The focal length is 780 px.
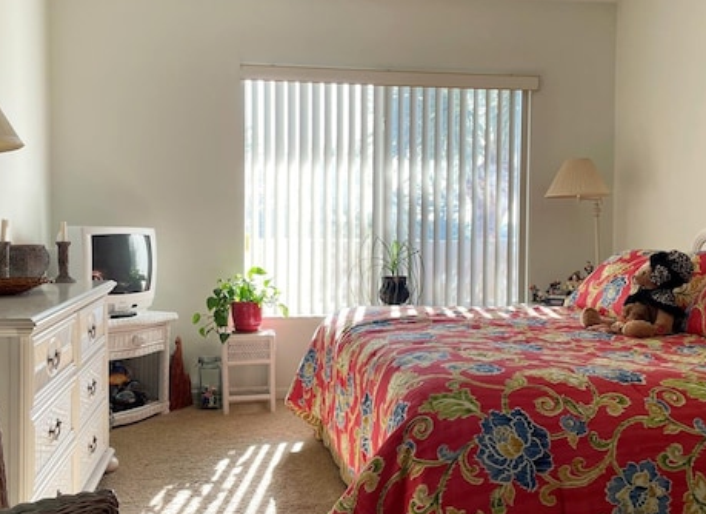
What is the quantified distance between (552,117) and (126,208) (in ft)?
9.21

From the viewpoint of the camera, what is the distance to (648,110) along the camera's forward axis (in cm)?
486

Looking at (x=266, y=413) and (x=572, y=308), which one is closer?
(x=572, y=308)

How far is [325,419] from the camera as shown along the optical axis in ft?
11.3

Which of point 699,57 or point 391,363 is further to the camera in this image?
point 699,57

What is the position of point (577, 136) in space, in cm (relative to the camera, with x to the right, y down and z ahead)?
(150, -81, 521)

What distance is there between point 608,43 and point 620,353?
338 cm

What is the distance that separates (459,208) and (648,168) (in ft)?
3.94

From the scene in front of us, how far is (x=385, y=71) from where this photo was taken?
194 inches

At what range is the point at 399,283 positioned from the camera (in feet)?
15.7

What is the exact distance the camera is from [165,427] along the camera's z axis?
422cm

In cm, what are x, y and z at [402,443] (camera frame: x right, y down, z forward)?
(12, 44, 182)

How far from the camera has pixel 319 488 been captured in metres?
3.21

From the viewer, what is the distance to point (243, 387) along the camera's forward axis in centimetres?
487

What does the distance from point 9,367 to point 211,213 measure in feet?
9.64

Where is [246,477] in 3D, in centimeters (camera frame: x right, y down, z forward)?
(-46, 95, 335)

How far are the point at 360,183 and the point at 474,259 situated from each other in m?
0.91

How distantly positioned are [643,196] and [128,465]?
135 inches

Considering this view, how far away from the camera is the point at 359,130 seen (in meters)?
5.01

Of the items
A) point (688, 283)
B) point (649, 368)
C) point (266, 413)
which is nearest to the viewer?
point (649, 368)

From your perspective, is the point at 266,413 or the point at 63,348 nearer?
the point at 63,348

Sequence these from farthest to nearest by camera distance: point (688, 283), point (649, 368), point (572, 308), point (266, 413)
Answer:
1. point (266, 413)
2. point (572, 308)
3. point (688, 283)
4. point (649, 368)

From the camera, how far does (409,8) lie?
5.00m
